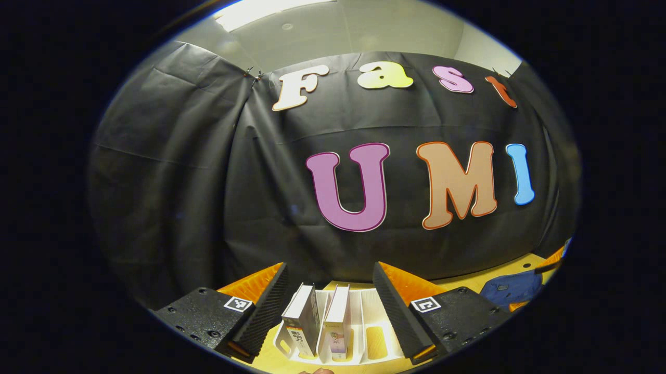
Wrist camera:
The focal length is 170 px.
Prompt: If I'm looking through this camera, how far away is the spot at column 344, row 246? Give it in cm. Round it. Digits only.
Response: 59

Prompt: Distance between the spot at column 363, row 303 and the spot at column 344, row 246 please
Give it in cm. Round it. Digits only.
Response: 29

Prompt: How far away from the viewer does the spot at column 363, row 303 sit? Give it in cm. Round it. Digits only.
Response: 32

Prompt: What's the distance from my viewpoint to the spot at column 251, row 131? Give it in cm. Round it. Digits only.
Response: 67

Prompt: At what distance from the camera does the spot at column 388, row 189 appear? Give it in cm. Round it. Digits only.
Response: 50

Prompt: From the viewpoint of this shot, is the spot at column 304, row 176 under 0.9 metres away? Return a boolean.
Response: True

